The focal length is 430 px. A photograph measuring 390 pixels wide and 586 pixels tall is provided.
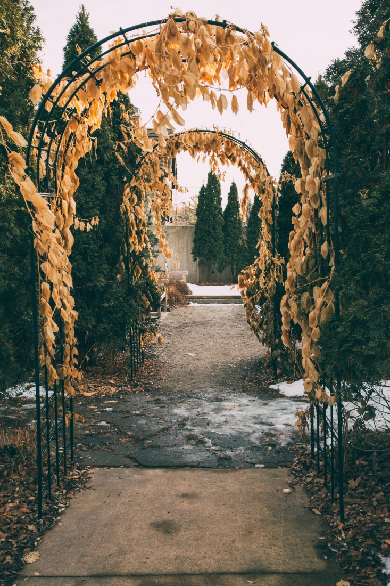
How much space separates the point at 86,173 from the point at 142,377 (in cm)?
282

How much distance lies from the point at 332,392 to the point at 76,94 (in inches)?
98.8

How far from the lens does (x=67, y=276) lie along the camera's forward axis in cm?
274

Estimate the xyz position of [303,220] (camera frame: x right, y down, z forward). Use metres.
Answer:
(0.68, -0.45, 2.69)

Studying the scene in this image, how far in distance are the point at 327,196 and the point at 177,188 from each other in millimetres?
3858

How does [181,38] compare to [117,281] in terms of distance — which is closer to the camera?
[181,38]

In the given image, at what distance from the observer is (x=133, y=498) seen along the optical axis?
2.88 metres

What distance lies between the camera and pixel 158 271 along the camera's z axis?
11.2 meters

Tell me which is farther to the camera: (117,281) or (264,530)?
(117,281)

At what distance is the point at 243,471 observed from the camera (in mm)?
3258

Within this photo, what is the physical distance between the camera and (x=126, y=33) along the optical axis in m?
2.53

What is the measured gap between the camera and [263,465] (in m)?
3.34

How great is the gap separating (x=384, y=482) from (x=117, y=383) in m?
3.52

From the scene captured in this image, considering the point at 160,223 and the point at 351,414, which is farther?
the point at 160,223

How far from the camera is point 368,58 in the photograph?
280cm

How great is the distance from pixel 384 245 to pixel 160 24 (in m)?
1.67

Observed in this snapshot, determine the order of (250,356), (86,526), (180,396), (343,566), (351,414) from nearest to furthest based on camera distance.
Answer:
(343,566) → (86,526) → (351,414) → (180,396) → (250,356)

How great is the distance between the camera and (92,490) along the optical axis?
299cm

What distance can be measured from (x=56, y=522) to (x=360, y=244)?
246cm

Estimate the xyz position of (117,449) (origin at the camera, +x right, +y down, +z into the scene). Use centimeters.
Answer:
(-66, 133, 366)

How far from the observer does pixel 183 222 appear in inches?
1090

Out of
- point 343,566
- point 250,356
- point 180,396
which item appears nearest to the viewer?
point 343,566

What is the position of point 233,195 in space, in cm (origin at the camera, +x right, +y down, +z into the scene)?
(166, -416, 1831)
